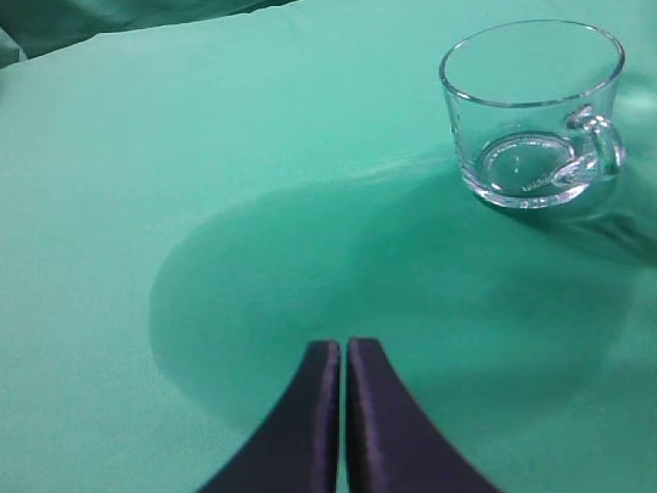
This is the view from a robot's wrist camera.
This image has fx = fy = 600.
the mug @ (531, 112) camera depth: 287 mm
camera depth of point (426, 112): 429 mm
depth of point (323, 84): 485 mm
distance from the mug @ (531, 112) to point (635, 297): 100 mm
